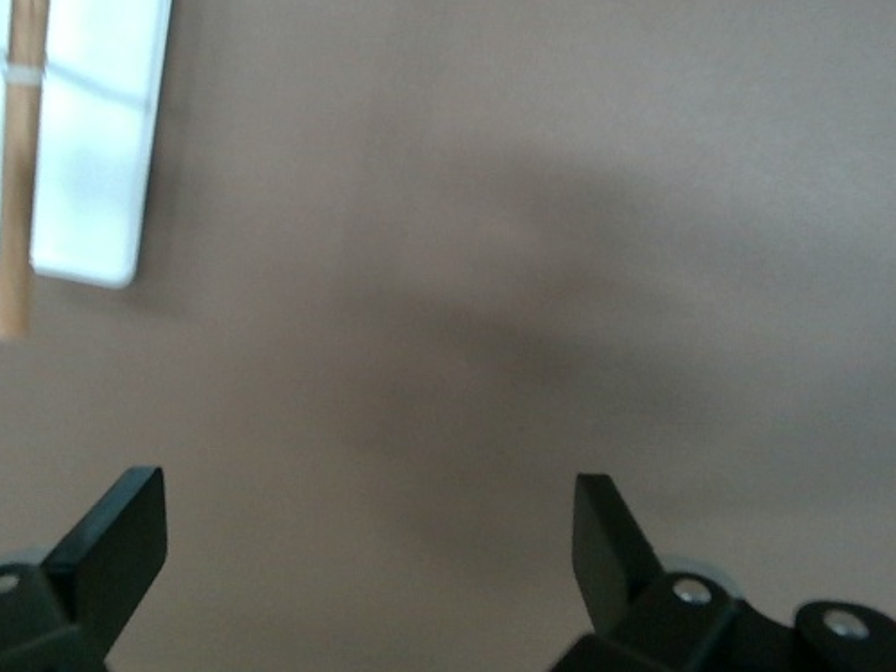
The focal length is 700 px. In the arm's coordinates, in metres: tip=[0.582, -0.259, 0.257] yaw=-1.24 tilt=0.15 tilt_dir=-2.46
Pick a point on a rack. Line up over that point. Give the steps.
Rack: pixel (104, 43)
Going straight down, the gripper lands at: (373, 254)
Gap right in the picture ≈ -0.141 m
Gap up in the picture ≈ 0.125 m
Picture right, in the arm's axes = (cos(yaw), sin(yaw)) = (cos(-1.24), sin(-1.24)) = (0.325, -0.946)
Picture up, in the arm's axes = (-sin(yaw), cos(yaw)) = (0.946, 0.325)
Move = gap right × picture right + gap up × picture up = -0.141 × (0.325, -0.946) + 0.125 × (0.946, 0.325) = (0.072, 0.174) m
Goal = tip + move = (0.582, -0.259) + (0.072, 0.174) = (0.654, -0.085) m
Distance to move = √(0.072² + 0.174²) = 0.188 m
Lined up before the move (within 0.02 m)? 0.188 ≥ 0.02, so no
